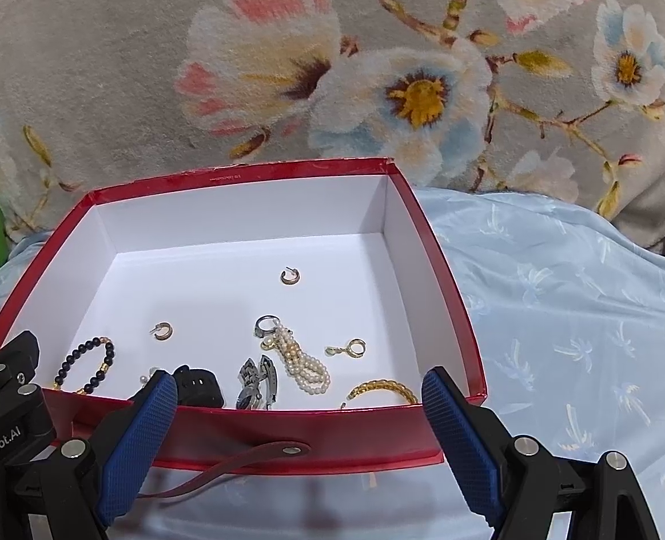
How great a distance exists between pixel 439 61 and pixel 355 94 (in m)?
0.101

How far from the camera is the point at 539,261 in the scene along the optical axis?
346 mm

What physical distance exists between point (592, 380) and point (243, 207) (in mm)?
386

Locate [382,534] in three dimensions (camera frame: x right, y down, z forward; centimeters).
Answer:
(3.4, 15.8, 16.8)

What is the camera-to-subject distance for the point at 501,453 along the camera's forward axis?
0.069m

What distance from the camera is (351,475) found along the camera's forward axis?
203mm

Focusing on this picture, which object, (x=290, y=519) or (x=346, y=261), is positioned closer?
(x=290, y=519)

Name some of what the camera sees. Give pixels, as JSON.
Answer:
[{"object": "gold bangle", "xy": [381, 385]}]

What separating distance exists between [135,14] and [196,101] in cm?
12.6

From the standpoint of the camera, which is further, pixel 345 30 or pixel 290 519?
pixel 345 30

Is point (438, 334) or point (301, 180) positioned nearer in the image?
point (438, 334)

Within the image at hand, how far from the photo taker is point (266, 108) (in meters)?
0.353

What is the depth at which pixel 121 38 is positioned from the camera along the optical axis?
263 millimetres

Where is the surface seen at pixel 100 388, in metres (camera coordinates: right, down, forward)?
(-0.193, 0.100, 0.239)

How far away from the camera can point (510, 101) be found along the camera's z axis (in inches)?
13.83

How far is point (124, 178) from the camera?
394mm

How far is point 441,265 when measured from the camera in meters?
0.224

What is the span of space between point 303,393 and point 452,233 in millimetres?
240
